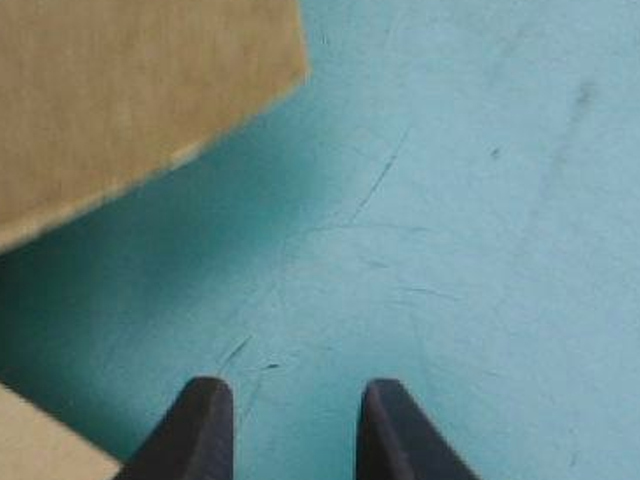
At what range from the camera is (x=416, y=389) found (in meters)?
0.29

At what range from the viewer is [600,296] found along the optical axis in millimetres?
296

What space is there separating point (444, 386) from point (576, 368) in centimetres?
4.3

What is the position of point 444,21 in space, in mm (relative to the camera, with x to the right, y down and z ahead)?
(45, -79, 314)

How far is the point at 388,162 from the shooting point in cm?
30.7

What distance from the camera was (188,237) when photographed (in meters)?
0.31

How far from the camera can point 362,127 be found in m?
0.31

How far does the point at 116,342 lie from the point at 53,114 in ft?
0.46

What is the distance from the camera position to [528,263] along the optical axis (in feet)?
0.98

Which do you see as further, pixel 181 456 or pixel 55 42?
pixel 55 42

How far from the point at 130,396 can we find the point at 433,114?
0.14m

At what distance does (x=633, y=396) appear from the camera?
0.29 metres

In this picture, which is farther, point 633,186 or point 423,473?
point 633,186

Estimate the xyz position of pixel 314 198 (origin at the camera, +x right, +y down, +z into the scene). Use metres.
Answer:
(-0.002, -0.015, 0.307)

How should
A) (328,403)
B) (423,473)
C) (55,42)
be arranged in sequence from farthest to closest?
(328,403), (55,42), (423,473)

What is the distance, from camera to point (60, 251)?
1.011 ft

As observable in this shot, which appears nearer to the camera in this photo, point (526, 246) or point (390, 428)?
point (390, 428)

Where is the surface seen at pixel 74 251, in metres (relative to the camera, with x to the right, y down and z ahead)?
(-0.088, 0.004, 0.308)

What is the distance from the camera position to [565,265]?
29.8 centimetres

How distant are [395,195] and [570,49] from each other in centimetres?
8.1

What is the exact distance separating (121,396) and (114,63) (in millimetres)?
153

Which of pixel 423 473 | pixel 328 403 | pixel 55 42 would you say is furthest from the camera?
pixel 328 403

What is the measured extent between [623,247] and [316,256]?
10.4 cm
